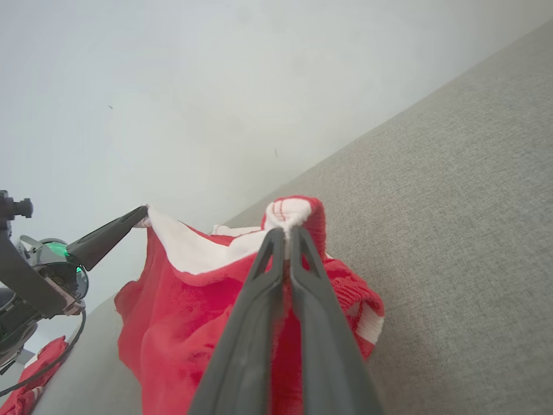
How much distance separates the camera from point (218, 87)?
1.667 ft

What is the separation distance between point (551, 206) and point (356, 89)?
1.305 ft

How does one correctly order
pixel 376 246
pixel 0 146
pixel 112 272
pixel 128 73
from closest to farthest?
pixel 376 246 < pixel 128 73 < pixel 0 146 < pixel 112 272

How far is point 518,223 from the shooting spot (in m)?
0.14

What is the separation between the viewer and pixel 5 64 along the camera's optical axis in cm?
53.4

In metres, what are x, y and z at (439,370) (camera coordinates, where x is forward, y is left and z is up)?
(0.116, -0.075, -0.075)

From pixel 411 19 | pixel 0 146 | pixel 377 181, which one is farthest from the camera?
pixel 0 146

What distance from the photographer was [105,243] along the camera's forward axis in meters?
0.30

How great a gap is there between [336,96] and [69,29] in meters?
0.45

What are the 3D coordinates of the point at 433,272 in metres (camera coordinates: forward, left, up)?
(0.150, -0.090, -0.037)

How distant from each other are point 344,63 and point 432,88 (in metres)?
0.15

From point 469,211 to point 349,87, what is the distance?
0.37 meters

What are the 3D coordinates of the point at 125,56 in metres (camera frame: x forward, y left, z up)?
(0.501, 0.249, 0.251)

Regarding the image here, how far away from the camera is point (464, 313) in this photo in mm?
126

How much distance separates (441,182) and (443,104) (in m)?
0.13

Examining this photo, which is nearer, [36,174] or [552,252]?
[552,252]

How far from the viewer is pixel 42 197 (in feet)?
2.26

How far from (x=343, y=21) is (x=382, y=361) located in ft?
1.54

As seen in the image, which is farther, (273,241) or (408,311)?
(408,311)

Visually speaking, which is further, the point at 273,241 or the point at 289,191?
the point at 289,191

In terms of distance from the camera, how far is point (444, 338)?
0.12 metres

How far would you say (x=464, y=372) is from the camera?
110mm

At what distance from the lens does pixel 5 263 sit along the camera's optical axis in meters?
0.23
